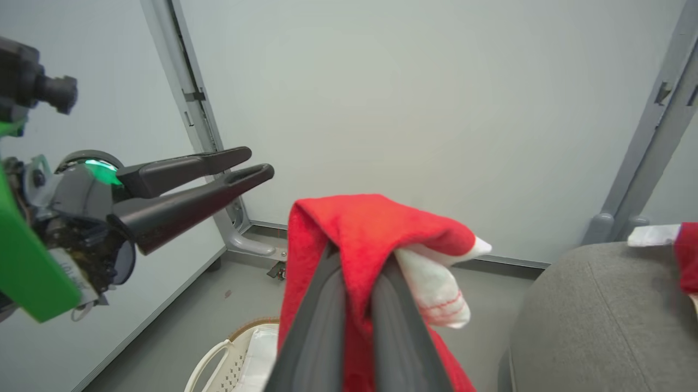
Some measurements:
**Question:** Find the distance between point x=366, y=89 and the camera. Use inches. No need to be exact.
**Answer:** About 23 inches.

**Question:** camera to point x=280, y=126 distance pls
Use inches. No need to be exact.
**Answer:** About 27 inches.

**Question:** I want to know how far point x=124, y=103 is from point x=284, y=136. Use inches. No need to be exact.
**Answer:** About 13 inches.

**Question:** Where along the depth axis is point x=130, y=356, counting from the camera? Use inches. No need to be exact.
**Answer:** About 23 inches.

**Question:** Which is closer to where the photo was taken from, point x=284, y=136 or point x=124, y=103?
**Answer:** Point x=124, y=103.

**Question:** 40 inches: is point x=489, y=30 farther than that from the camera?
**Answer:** No.

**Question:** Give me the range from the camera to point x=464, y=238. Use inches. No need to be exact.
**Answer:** About 4 inches.

